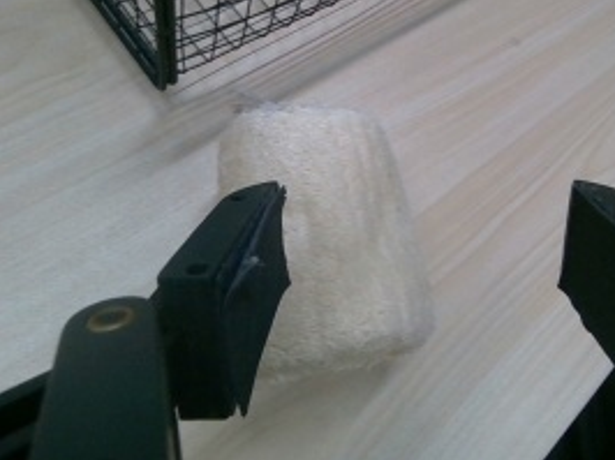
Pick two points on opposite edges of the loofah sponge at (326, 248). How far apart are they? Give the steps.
Actual size ≈ 7.6 cm
Edges: (297, 107), (351, 365)
Apparent size = sqrt((351 - 297)^2 + (365 - 107)^2) = 264 px
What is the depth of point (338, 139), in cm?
15.2
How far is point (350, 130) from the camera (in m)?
0.155
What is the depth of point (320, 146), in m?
0.149
